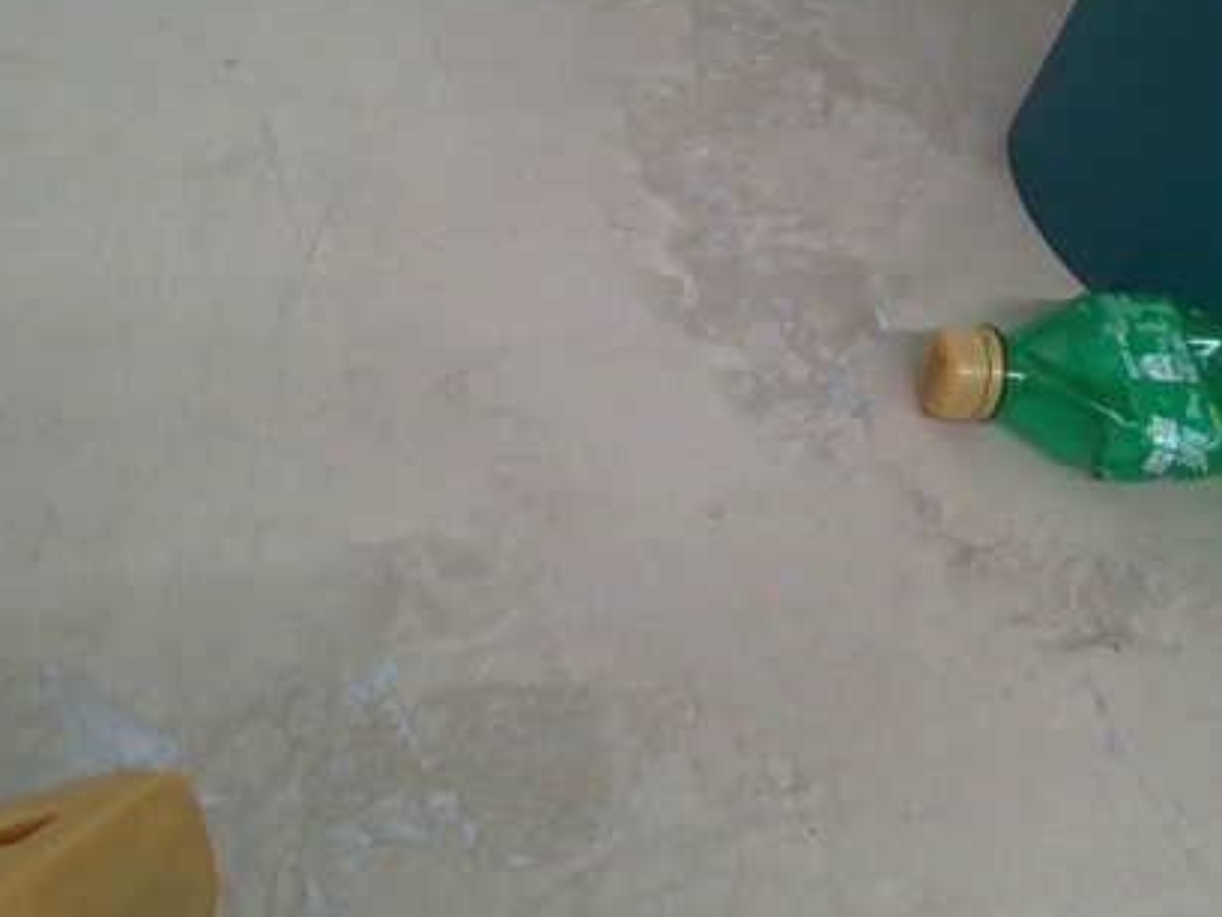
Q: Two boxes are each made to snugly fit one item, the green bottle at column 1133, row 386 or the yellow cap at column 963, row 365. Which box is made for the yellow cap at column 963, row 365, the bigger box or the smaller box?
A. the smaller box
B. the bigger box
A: A
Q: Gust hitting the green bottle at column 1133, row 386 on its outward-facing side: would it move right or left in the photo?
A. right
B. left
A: B
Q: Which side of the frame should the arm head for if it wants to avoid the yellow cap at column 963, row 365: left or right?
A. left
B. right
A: A
